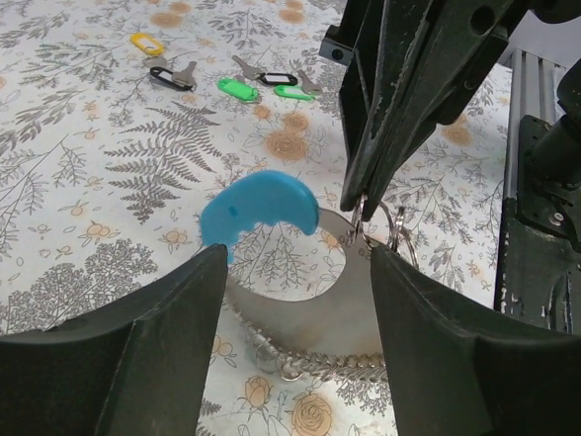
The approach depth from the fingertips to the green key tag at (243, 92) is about 0.293 metres.
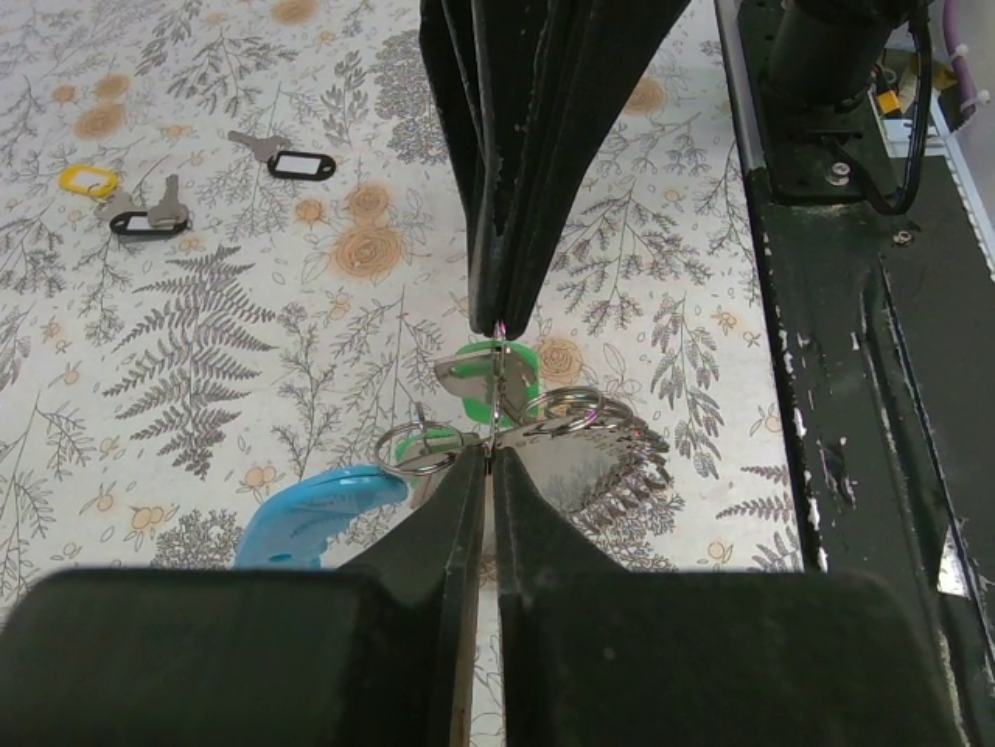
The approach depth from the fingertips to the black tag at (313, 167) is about 0.294 metres.
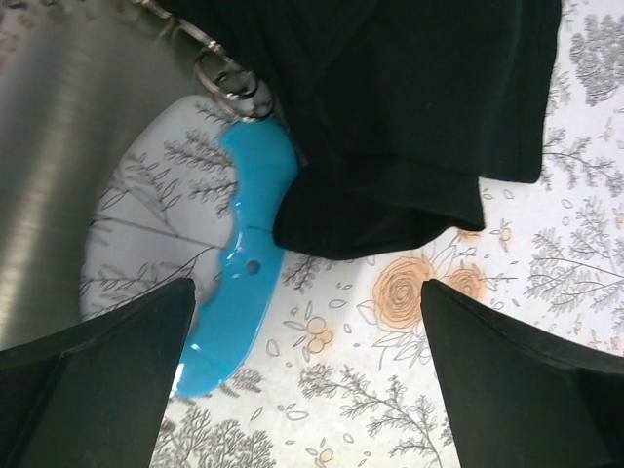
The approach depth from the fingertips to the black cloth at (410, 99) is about 0.054 metres.
